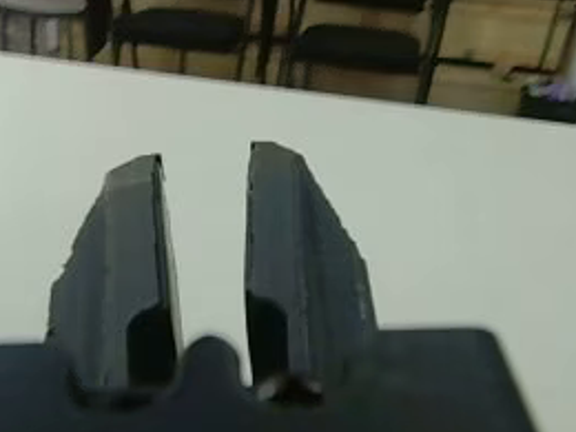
Relative to the camera, the point at (289, 29) sits at a depth of 237 cm.
The point at (413, 120) sits 59 cm from the camera.
From the lens, the point at (406, 269) is about 36 cm away.
The z-distance from the camera to the point at (351, 85) is 251 cm.
From the lens, the point at (417, 264) is about 37 cm away.
Of the point at (453, 262) and the point at (43, 16), the more distant from the viewpoint is the point at (43, 16).
